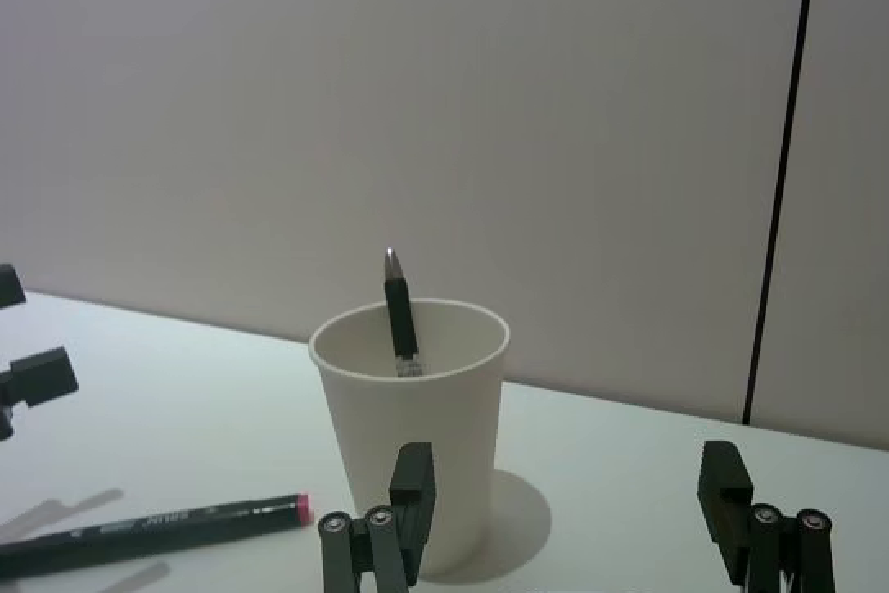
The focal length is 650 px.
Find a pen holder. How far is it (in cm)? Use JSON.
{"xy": [446, 407], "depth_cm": 26.3}
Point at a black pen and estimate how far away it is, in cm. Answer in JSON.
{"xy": [398, 300], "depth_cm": 31.8}
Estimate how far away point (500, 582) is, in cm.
30.4
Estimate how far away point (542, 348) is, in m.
0.474
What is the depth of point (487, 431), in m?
0.291
